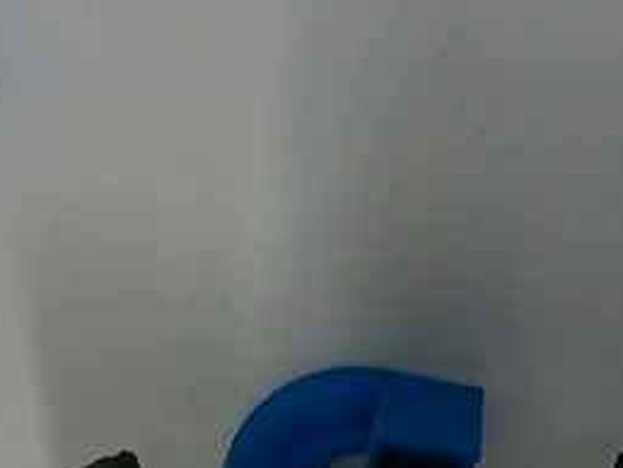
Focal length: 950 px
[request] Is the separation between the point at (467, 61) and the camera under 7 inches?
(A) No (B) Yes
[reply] B
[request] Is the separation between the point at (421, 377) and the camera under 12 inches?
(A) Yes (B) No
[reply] A
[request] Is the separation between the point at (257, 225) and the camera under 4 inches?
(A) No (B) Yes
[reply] A
